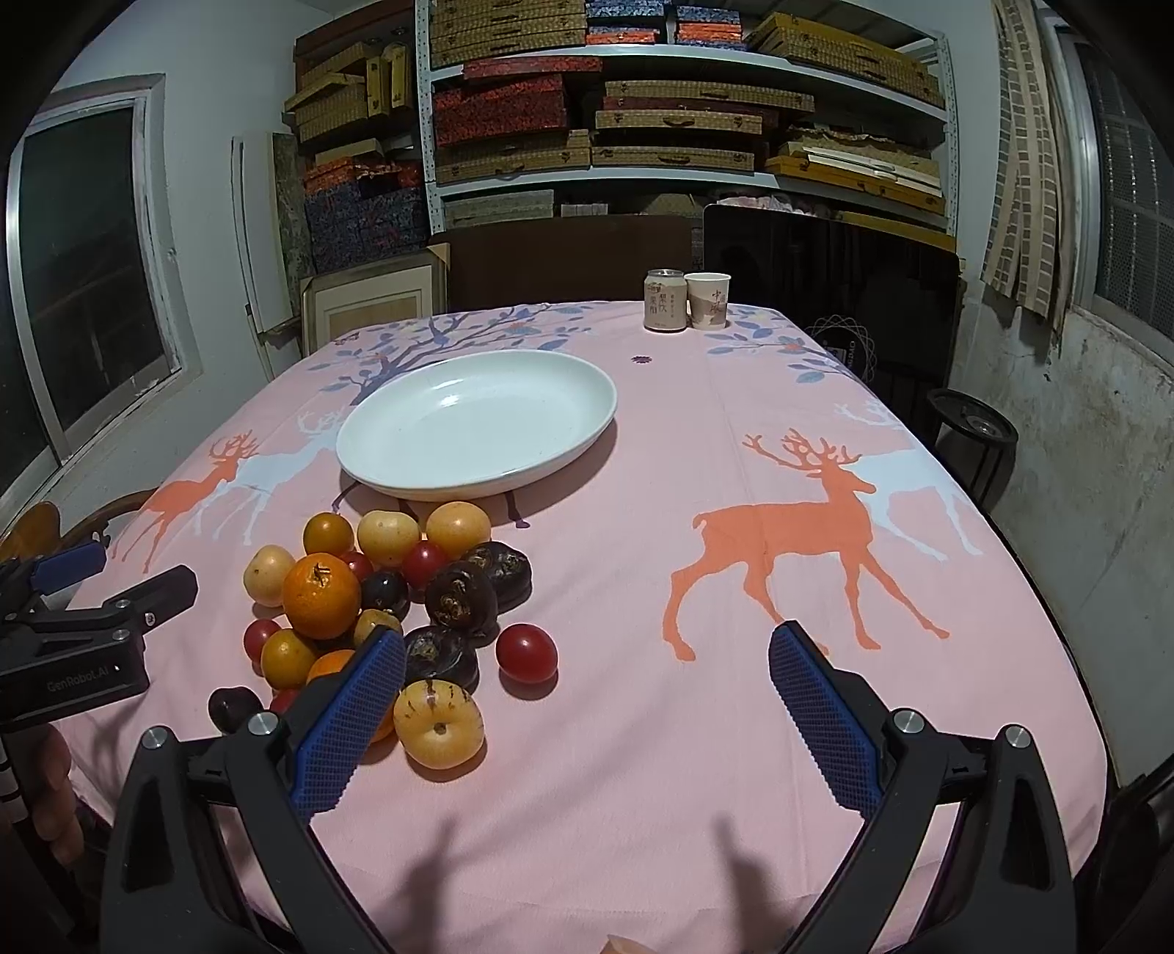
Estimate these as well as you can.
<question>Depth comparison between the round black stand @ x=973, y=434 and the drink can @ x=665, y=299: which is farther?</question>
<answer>The round black stand</answer>
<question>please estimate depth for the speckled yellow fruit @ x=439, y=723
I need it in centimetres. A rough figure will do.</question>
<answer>About 16 cm</answer>
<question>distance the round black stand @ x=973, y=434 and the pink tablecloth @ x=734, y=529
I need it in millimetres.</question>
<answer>About 1243 mm</answer>
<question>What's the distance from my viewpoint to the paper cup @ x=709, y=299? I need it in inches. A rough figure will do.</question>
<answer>About 24 in</answer>
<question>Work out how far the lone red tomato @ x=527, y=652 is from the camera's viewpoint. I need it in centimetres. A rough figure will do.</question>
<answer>About 20 cm</answer>
